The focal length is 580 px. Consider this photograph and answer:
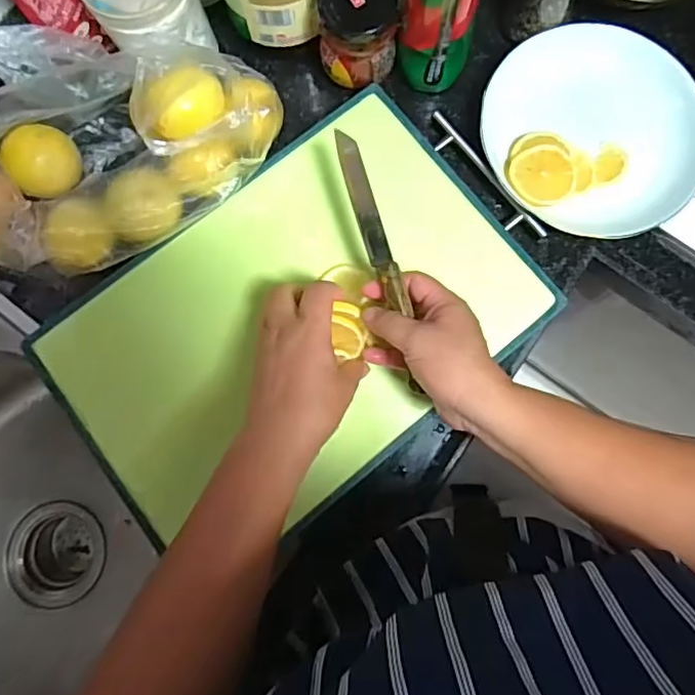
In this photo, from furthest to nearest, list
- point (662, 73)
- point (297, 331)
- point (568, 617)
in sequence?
point (662, 73), point (297, 331), point (568, 617)

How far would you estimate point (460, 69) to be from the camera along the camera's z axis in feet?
1.688

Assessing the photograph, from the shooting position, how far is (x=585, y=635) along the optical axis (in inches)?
10.41

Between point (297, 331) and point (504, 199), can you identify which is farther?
point (504, 199)

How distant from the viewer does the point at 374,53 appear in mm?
470

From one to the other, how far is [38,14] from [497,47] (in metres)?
0.409

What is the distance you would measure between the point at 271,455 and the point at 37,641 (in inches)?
20.11

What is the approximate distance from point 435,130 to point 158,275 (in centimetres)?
28.0

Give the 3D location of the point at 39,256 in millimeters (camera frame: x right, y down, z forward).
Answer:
(-241, -75, 458)

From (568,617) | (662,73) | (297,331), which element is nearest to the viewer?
(568,617)

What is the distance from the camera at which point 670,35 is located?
1.704ft

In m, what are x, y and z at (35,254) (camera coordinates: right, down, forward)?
(-0.243, -0.076, 0.455)

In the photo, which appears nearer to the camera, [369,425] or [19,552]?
[369,425]

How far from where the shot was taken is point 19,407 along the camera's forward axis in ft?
2.287

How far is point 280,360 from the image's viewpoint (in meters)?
0.403

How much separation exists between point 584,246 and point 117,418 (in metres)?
0.426

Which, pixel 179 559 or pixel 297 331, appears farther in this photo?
pixel 297 331

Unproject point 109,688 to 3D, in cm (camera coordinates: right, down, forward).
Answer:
(-11.9, 16.6, 32.7)

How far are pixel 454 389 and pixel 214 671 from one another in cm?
20.3

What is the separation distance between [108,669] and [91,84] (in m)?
0.412

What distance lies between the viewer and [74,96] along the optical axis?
0.472 meters

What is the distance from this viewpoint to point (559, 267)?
50.9cm

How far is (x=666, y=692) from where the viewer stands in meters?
0.228
